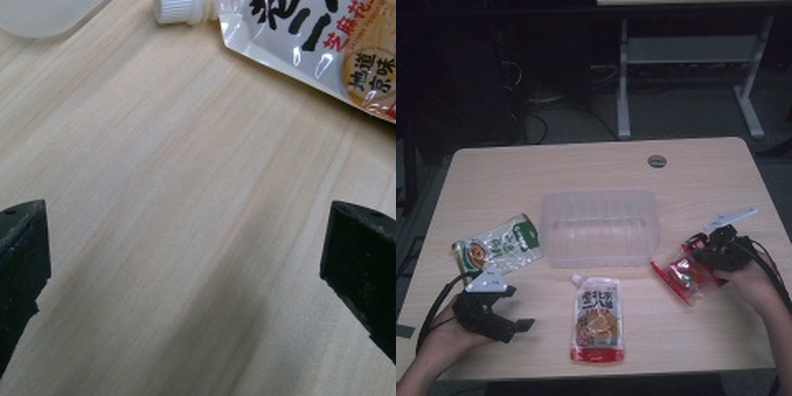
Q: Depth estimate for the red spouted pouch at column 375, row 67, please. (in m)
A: 0.160
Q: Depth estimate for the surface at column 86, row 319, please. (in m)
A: 0.110
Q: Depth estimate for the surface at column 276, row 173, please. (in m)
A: 0.146
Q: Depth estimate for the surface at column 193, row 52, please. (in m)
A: 0.165
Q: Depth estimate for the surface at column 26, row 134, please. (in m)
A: 0.132
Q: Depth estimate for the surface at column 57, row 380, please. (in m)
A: 0.101
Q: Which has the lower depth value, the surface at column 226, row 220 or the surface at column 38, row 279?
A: surface at column 38, row 279
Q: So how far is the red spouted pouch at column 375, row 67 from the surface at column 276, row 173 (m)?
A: 0.065
